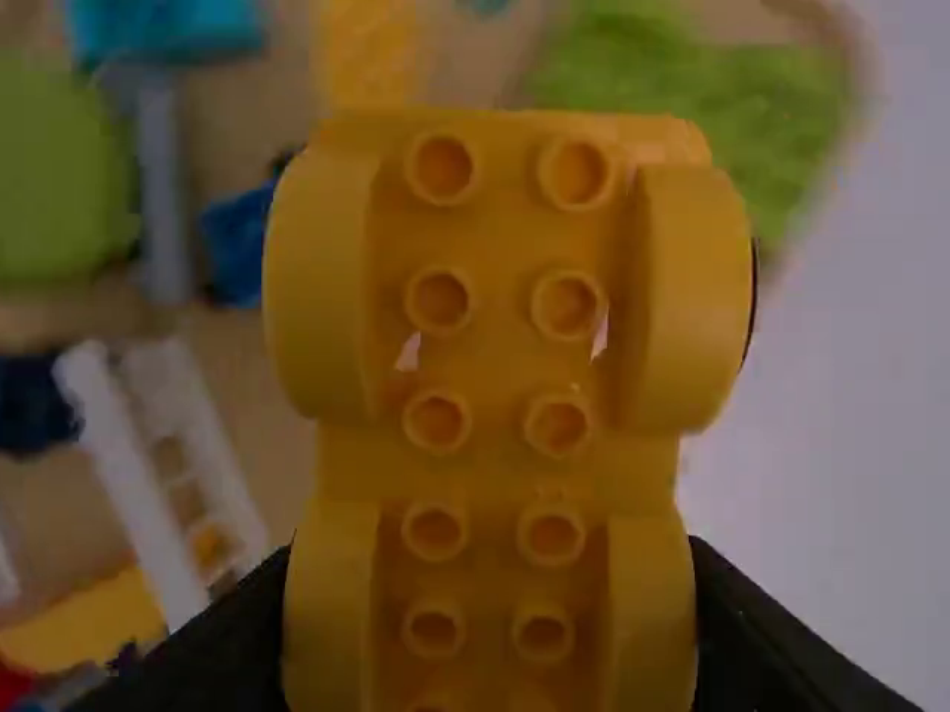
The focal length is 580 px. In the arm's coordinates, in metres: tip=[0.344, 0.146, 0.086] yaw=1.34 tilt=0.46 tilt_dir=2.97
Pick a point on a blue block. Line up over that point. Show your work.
Blue block: pixel (146, 30)
Where the gripper would land: (490, 571)
Offset right in the picture ≈ -0.109 m
Offset up in the picture ≈ 0.140 m
Picture right, in the arm's axes = (cos(yaw), sin(yaw)) = (cos(1.34), sin(1.34)) = (0.229, 0.973)
Picture up, in the arm's axes = (-sin(yaw), cos(yaw)) = (-0.973, 0.229)
Move = offset right × picture right + offset up × picture up = -0.109 × (0.229, 0.973) + 0.140 × (-0.973, 0.229) = (-0.161, -0.074) m
New position = tip + move = (0.344, 0.146) + (-0.161, -0.074) = (0.183, 0.072) m
Length of the move = √((-0.161)² + (-0.074)²) = 0.177 m
Already lined up (within 0.02 m)? 0.177 ≥ 0.02, so no
